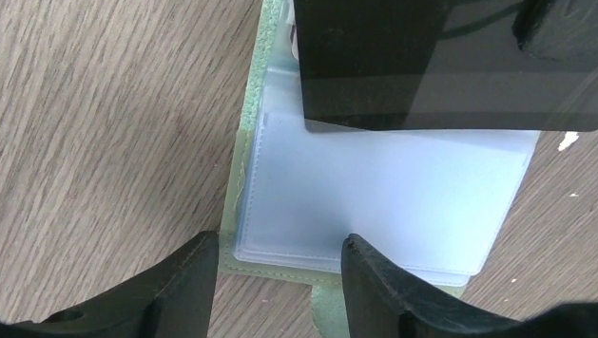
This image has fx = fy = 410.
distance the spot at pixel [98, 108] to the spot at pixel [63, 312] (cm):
7.1
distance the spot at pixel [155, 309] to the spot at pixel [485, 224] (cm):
12.2
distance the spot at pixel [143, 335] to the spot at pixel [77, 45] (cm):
8.9
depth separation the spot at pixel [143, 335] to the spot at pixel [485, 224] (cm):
8.2
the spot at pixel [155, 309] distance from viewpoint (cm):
7.8
